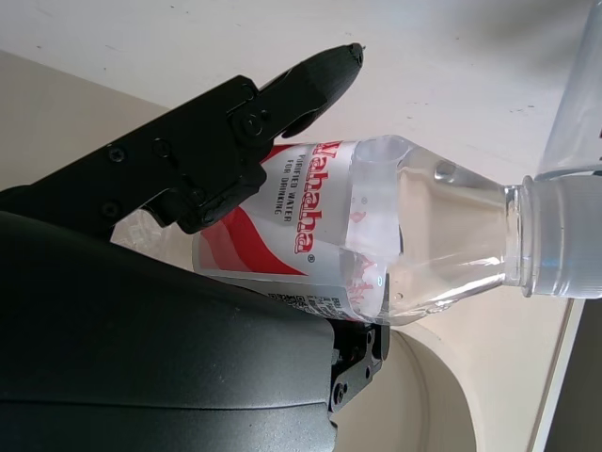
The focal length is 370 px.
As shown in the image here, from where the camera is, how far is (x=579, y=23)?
150 millimetres
